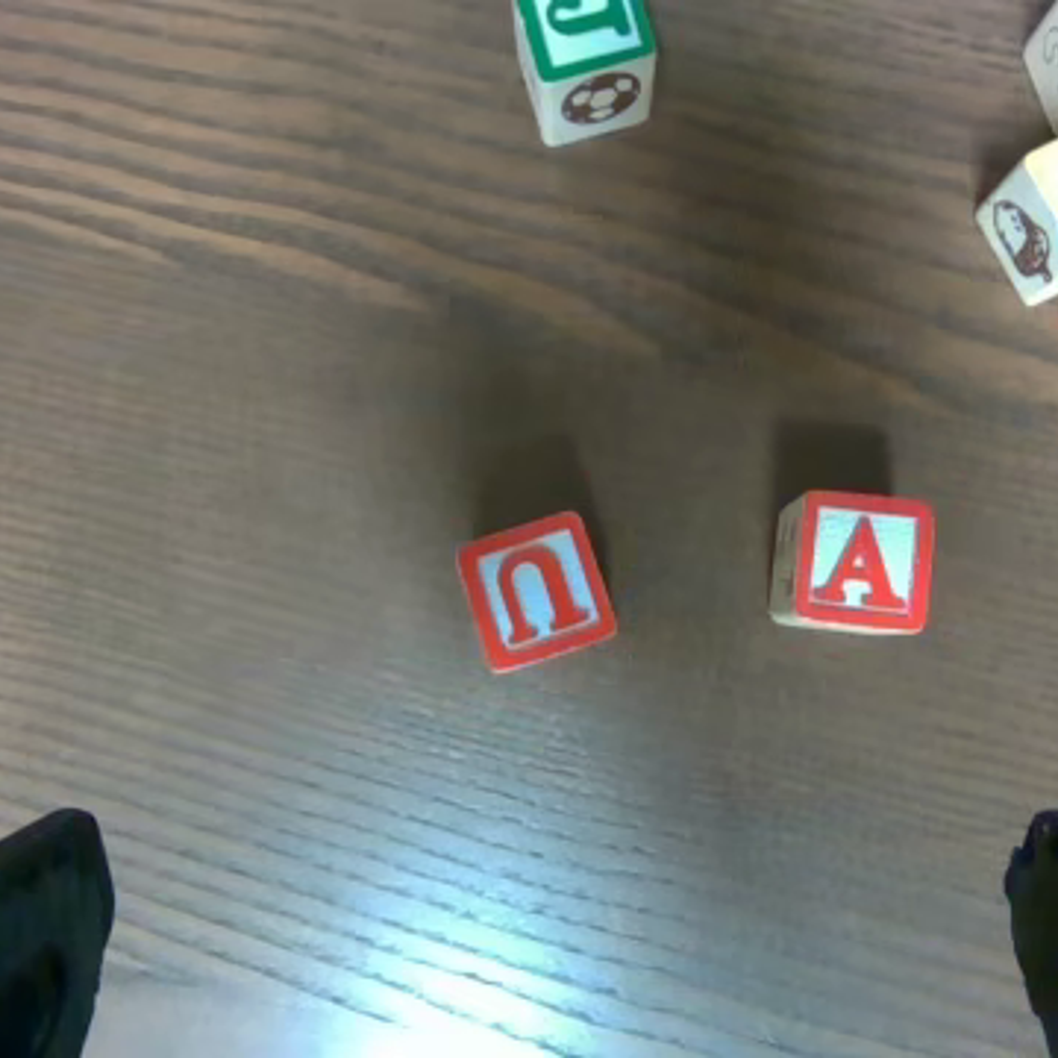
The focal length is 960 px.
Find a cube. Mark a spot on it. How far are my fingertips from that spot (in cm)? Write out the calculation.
Where the fingertips would meet: pixel (541, 868), depth ~ 9.5 cm
Cube: pixel (606, 74), depth ~ 23.4 cm
Ahead = object depth - fingertip depth = 23.4 - 9.5 = 13.9 cm
Right of the fingertips ~ 1.5 cm
Down from the fingertips ~ -14.6 cm
Distance = sqrt(ahead**2 + right**2 + down**2) = sqrt(13.9**2 + 1.5**2 + (-14.6)**2) = 20.2 cm
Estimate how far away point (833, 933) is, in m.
0.23
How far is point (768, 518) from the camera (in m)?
0.25
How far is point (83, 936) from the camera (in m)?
0.09
